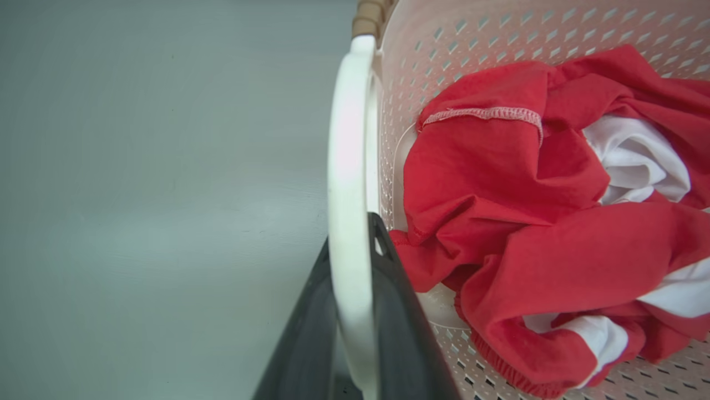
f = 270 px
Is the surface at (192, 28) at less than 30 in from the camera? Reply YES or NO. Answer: YES
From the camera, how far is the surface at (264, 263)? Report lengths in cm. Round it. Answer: 30 cm
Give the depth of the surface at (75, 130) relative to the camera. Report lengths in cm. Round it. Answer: 33 cm
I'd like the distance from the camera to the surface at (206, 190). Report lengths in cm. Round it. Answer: 30 cm
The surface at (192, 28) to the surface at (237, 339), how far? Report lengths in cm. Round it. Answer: 39 cm
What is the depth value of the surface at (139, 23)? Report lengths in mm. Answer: 353 mm
